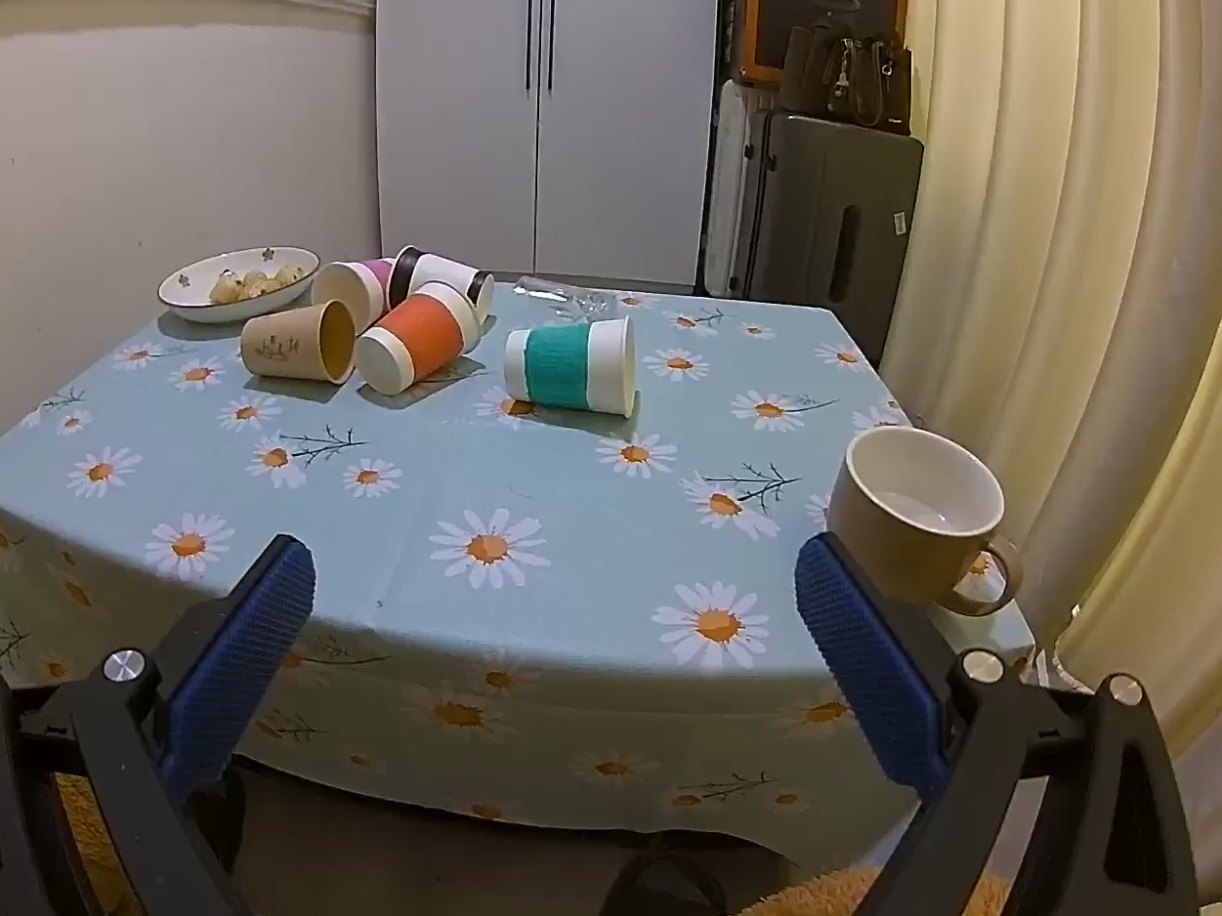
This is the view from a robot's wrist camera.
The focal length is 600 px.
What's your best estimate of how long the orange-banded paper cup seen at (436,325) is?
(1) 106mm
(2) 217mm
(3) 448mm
1
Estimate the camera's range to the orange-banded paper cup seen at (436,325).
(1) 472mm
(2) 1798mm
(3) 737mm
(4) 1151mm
1
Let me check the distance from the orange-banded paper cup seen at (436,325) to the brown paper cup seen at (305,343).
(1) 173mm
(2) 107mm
2
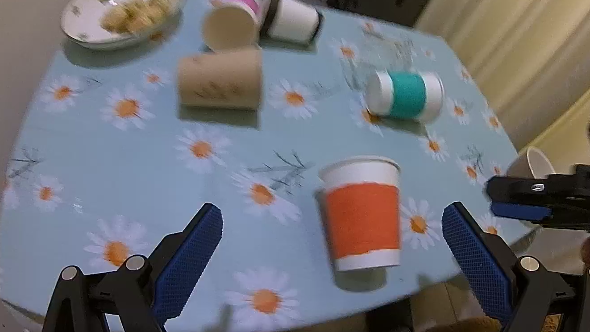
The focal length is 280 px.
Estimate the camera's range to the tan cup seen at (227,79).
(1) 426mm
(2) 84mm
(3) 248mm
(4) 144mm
3
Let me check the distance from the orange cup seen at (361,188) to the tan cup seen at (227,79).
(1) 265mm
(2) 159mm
2
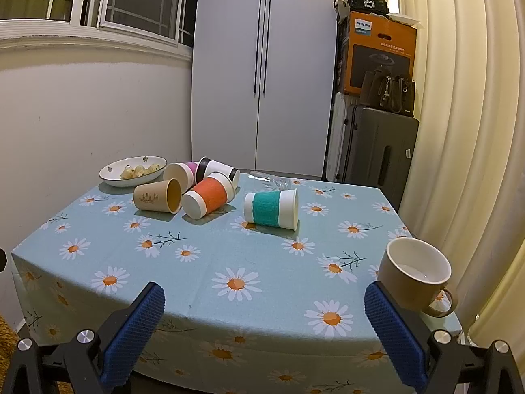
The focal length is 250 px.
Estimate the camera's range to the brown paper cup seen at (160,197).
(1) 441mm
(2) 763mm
1
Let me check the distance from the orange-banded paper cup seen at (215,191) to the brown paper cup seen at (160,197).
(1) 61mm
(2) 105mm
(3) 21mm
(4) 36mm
2
